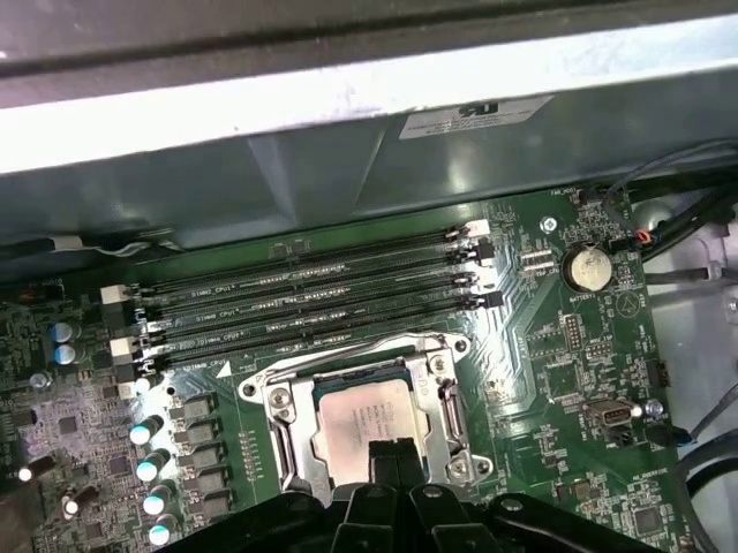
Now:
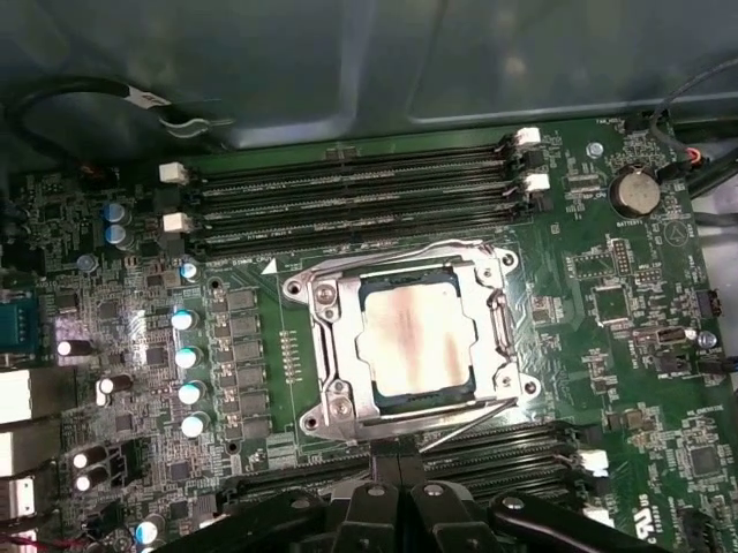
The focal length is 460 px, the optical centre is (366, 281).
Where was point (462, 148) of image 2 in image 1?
[413, 235]
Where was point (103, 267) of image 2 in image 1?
[57, 382]
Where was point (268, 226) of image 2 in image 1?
[219, 329]
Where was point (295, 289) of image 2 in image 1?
[251, 391]
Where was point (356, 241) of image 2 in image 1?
[309, 339]
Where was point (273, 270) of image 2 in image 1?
[228, 372]
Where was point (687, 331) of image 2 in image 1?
[633, 409]
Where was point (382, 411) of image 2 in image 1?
hidden
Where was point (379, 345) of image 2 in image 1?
[335, 443]
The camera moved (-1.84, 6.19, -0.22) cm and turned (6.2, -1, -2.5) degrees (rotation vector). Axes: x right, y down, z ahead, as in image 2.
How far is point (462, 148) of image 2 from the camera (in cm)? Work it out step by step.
Match in image 1: (413, 235)
Lens distortion: small
Corrected for the turn = (413, 235) rotated by (-6.2, 1, 2.5) degrees = (422, 287)
Shift in y = 287 - 148 = 139 px
Pixels from centre = 287 - 281 = 6 px
Depth = (focal length * move down - pixels from centre * move ahead) / shift = (460 * 6.19 - 6 * (-0.22)) / 139 = (2847.4 - (-1.32)) / 139 = 2848.72 / 139 = 20.5 cm
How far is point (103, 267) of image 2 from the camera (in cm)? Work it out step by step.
Match in image 1: (57, 382)
Lens distortion: small
Corrected for the turn = (57, 382) rotated by (-6.2, 1, 2.5) degrees = (55, 420)
Shift in y = 420 - 267 = 153 px
Pixels from centre = 420 - 281 = 139 px
Depth = (focal length * move down - pixels from centre * move ahead) / shift = (460 * 6.19 - 139 * (-0.22)) / 153 = (2847.4 - (-30.58)) / 153 = 2877.98 / 153 = 18.8 cm
